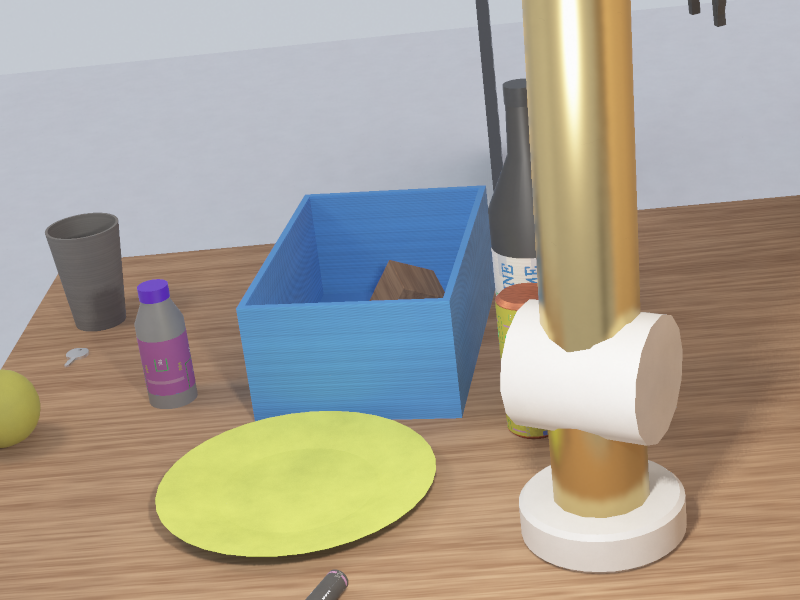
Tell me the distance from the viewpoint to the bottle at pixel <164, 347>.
1.53m.
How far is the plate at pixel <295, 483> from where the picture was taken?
1.38m.
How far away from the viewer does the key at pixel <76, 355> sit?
1.69m.
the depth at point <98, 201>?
4.56m.
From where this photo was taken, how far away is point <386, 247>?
1.73m.
